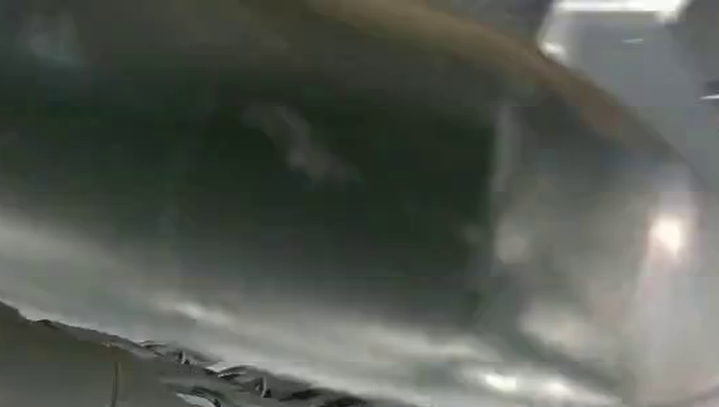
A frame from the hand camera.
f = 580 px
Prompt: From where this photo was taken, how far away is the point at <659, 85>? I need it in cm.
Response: Somewhere near 116cm.

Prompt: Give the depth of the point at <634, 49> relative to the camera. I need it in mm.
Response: Approximately 1225mm.

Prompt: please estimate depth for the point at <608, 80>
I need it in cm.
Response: Its depth is about 115cm.

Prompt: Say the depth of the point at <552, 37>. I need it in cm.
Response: About 127cm from the camera.

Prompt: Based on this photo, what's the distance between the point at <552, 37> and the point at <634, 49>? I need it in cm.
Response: Roughly 16cm in a straight line.

